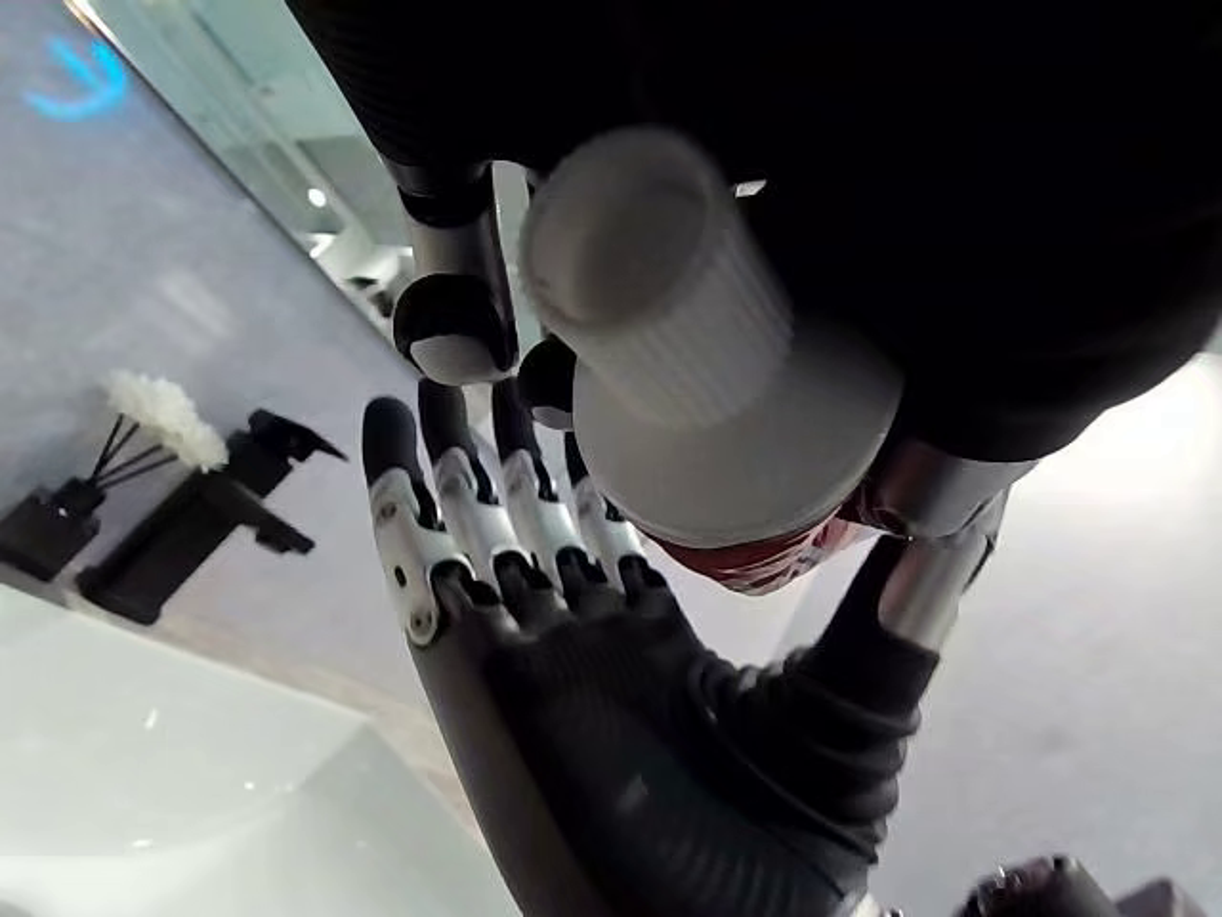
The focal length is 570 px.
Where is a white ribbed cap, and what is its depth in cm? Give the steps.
Position in the image: (646, 276)
Edges: (580, 149), (721, 421)
Apparent size = √((721 - 580)² + (421 - 149)²) = 306 px
True size ≈ 3.2 cm
Distance from the camera = focal length × true size / apparent size = 570 × 3.2 / 306 = 6.0 cm
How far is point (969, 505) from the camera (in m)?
0.078
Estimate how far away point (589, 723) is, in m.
0.098
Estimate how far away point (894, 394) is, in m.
0.064
